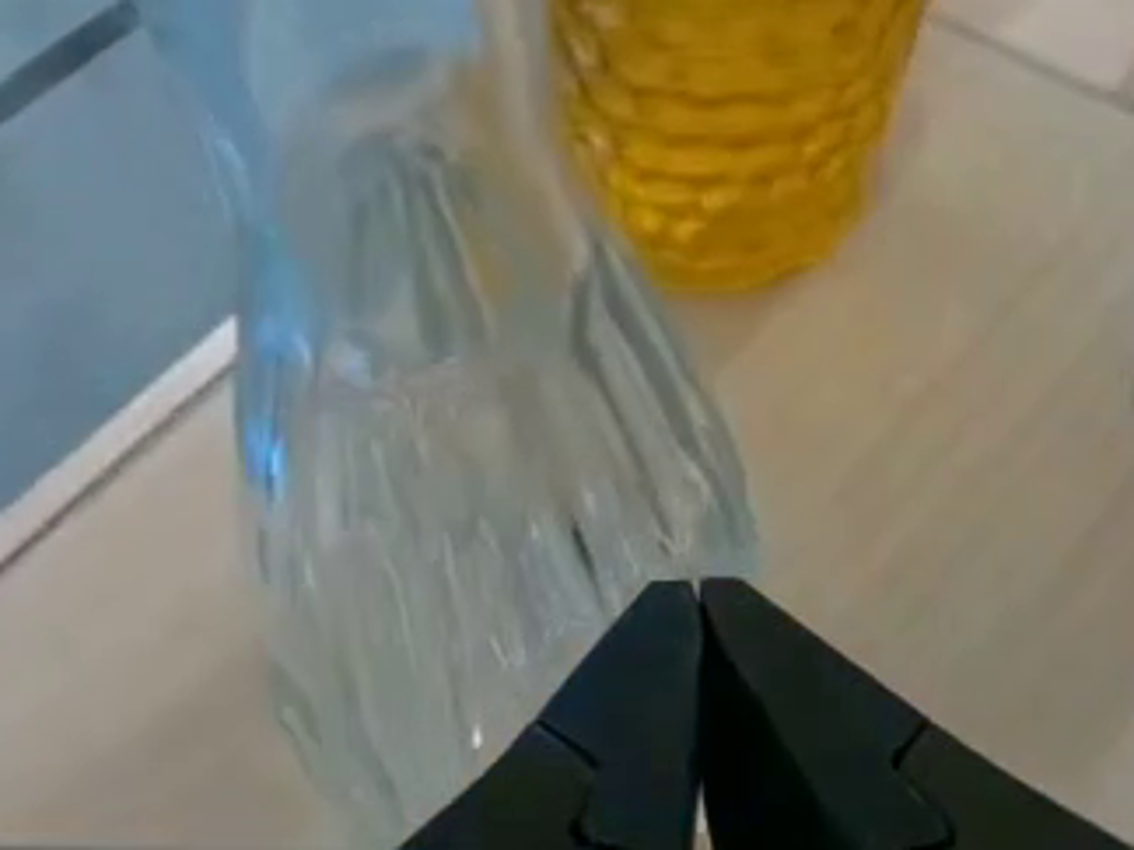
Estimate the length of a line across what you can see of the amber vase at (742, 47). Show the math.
Real size ≈ 5.5 cm
Edge pixels: (554, 47), (911, 47)
Size in pixels = 911 - 554 = 357 px
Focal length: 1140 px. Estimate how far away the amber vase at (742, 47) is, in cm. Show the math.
Distance = focal length × real size / size in pixels = 1140 × 5.5 / 357 = 17.6 cm
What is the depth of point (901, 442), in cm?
19.2
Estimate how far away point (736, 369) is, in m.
0.202
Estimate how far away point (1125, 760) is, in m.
0.164
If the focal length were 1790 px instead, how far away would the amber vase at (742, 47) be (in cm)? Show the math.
Distance = focal length × real size / size in pixels = 1790 × 5.5 / 357 = 27.6 cm
